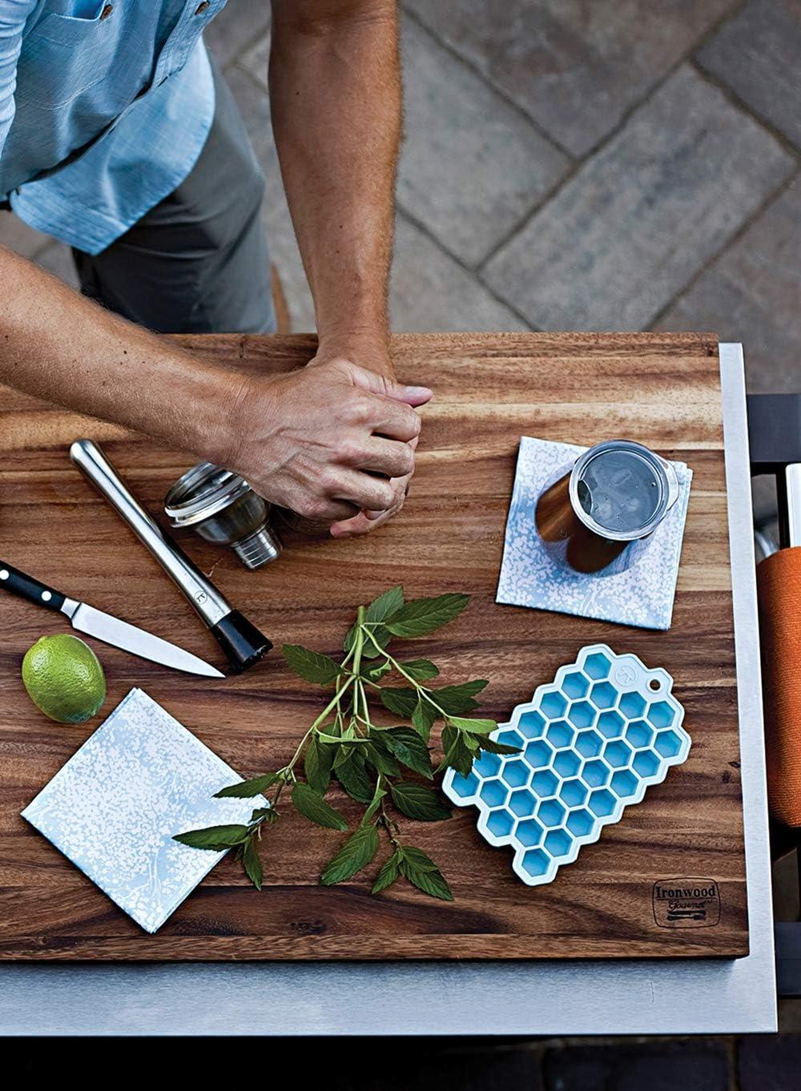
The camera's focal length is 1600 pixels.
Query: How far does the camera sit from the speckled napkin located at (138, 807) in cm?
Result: 112.2 centimeters
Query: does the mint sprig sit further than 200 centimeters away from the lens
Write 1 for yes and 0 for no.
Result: 0
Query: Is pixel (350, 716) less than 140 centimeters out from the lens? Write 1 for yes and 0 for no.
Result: 1
